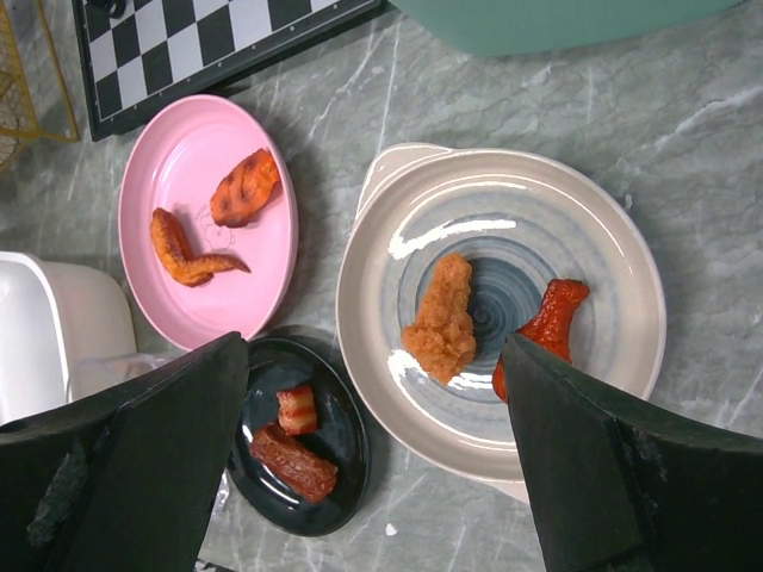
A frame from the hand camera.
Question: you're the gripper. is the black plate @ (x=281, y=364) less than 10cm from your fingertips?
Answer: No

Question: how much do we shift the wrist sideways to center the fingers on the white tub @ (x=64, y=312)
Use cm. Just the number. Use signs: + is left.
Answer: 26.3

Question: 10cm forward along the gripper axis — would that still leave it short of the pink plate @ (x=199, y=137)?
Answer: Yes

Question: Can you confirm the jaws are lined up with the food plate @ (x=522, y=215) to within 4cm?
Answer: No

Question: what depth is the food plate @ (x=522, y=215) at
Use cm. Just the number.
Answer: 25.7

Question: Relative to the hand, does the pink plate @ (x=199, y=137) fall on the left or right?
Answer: left

